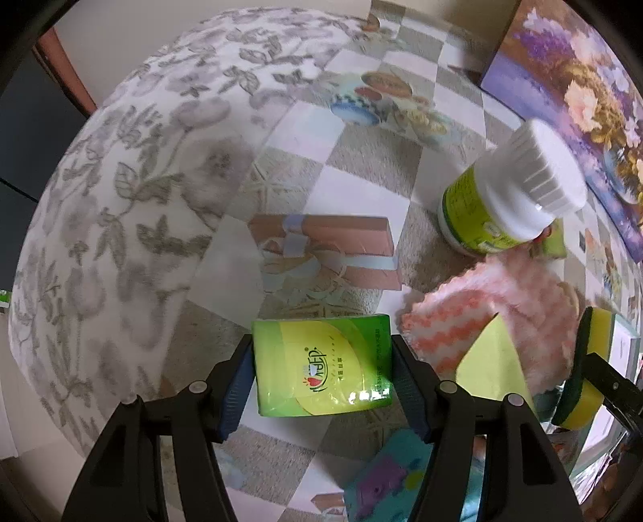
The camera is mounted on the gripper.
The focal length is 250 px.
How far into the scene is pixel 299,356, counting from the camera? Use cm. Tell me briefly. I'd say 10.3 centimeters.
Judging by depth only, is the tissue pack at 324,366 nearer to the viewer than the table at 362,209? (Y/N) Y
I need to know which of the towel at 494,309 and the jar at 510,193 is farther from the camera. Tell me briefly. The more distant is the towel.
